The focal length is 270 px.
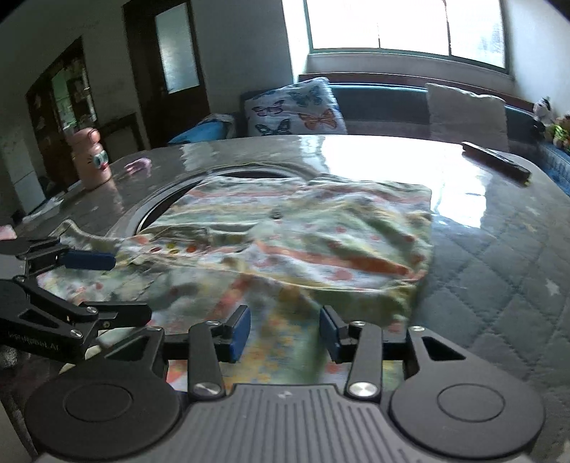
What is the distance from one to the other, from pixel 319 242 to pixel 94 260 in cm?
21.0

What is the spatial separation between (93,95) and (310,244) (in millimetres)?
3494

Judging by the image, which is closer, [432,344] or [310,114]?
[432,344]

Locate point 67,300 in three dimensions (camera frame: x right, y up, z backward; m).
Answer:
(-0.230, -0.069, -0.205)

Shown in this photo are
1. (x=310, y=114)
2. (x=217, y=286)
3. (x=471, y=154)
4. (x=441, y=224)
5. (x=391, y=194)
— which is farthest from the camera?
(x=310, y=114)

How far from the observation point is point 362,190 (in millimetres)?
309

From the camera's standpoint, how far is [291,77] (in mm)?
1811

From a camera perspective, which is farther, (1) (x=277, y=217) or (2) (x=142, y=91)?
(2) (x=142, y=91)

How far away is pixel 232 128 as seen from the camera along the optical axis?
1.745 m

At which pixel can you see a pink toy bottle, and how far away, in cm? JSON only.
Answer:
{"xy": [92, 156], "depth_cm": 50.6}

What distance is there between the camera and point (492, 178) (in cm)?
34.7

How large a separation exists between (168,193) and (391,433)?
0.450 m

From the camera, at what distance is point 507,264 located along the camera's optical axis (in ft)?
0.621

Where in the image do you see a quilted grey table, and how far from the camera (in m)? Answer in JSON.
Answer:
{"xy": [500, 250], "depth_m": 0.208}

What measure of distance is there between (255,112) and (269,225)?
5.246 feet

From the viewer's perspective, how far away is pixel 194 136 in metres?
1.491

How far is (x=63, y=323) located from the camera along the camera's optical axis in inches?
4.28

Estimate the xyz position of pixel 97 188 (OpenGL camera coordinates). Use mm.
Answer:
(-461, 114, -536)

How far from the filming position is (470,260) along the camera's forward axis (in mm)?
204
